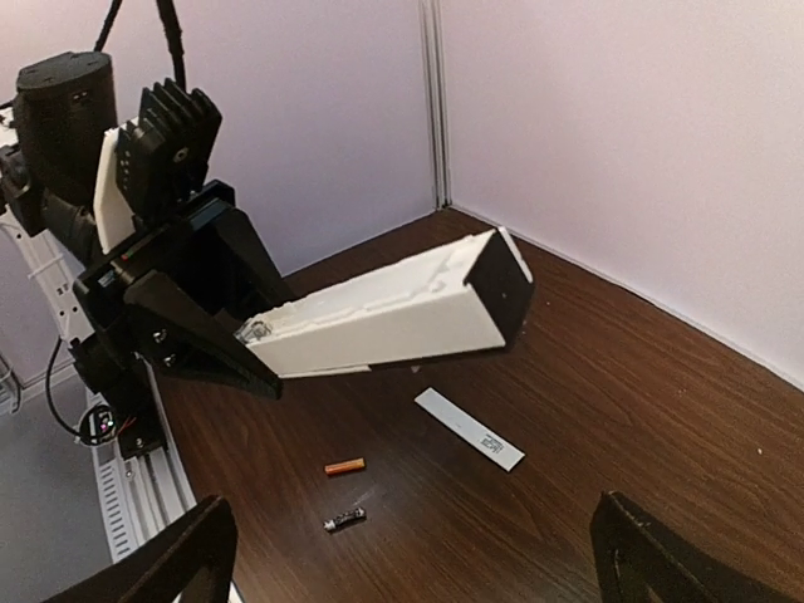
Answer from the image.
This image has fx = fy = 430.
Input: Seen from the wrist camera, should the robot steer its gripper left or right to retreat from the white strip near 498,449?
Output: left
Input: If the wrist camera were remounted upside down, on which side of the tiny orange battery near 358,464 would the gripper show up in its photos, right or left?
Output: left
